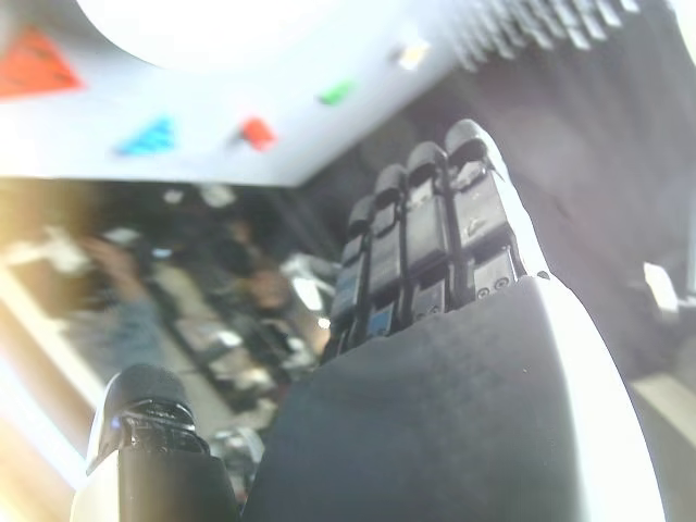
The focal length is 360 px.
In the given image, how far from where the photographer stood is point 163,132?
0.331 m

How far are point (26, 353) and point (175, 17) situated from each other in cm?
43.6

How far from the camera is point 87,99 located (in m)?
0.241

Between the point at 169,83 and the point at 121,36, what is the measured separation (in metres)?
0.068

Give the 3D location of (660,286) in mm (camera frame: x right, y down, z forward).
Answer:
(360, 11, 443)

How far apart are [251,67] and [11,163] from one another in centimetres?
20.4

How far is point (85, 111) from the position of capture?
24.9 cm

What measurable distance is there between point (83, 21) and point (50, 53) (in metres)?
0.025

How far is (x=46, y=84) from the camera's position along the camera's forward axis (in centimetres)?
19.8

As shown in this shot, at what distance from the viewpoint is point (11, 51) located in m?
0.175

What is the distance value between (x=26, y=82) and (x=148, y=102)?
0.337 ft

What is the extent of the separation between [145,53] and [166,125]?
0.322 ft

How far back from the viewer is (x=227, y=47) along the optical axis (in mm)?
286

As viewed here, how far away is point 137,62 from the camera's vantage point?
24.1 centimetres

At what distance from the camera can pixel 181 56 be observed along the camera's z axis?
0.858 ft

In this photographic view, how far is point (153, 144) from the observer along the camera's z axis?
0.334 meters

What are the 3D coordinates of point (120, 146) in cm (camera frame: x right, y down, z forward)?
(-22.1, -11.6, 31.1)

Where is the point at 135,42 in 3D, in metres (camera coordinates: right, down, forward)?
(-0.151, -0.150, 0.224)
